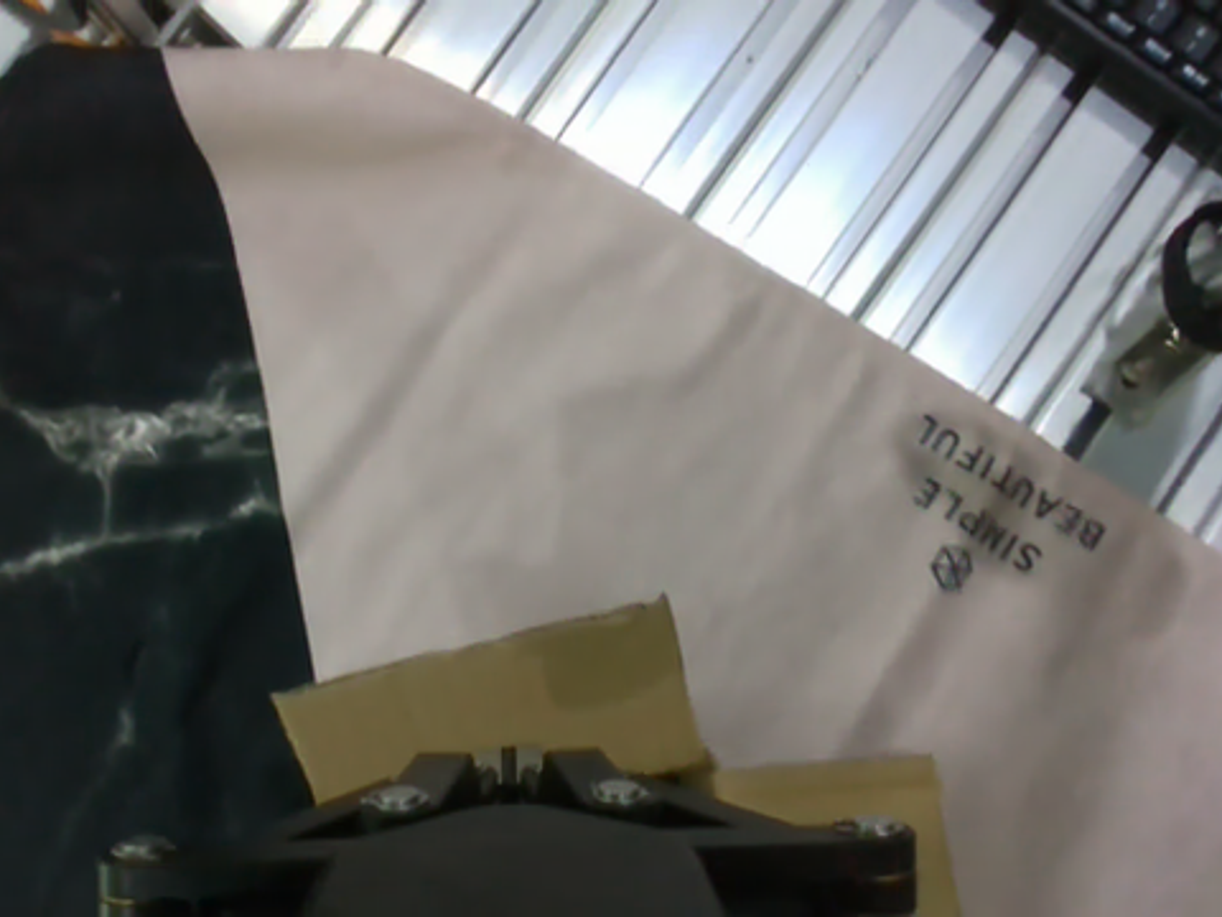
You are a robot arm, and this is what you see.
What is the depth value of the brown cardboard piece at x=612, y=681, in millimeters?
About 298 mm.

